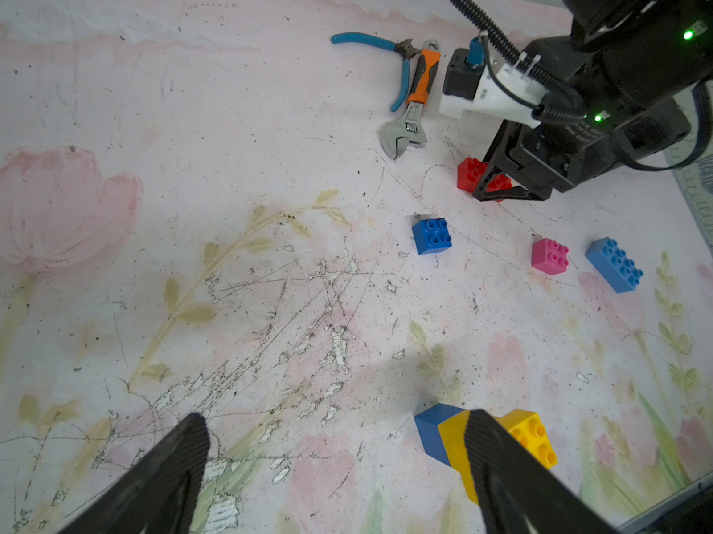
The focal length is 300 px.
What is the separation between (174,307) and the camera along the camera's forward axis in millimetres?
244

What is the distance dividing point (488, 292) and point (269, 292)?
245mm

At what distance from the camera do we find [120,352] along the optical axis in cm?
22.4

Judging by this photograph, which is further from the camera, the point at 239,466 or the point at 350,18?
the point at 350,18

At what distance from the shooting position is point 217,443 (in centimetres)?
23.1

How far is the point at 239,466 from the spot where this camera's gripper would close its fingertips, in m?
0.188

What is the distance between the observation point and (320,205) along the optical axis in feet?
1.025

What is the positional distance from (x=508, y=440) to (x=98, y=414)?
269 millimetres

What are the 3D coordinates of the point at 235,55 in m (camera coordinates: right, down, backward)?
(-0.137, -0.223, -0.324)

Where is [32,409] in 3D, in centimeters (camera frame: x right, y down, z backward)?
(-22.9, 9.4, -19.8)

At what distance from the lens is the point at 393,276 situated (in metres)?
0.319

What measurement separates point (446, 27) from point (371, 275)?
39.5cm

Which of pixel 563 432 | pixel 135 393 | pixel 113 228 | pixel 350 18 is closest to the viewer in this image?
pixel 135 393

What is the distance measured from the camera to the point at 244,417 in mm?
242

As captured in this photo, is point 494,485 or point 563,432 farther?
point 563,432

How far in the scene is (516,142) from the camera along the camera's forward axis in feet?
0.964

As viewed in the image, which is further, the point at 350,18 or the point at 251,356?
the point at 350,18

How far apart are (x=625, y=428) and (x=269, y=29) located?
0.604 m

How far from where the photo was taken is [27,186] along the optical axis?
0.228 m

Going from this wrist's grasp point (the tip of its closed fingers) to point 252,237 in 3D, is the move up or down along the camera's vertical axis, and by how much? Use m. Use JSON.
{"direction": "up", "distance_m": 0.075}

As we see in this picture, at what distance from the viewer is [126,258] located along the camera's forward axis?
0.240 m

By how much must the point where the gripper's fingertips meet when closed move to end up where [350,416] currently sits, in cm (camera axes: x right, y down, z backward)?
(0.0, 7.6, -17.4)

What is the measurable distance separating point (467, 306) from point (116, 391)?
0.331 m

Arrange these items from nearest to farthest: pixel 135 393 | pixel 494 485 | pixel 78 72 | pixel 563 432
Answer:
1. pixel 494 485
2. pixel 135 393
3. pixel 78 72
4. pixel 563 432

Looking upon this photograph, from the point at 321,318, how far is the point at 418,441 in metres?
0.138

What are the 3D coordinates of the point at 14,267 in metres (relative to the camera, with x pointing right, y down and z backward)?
(-0.263, 0.000, -0.214)

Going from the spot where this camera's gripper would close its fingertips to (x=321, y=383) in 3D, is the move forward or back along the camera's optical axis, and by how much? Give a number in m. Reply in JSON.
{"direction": "forward", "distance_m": 0.173}
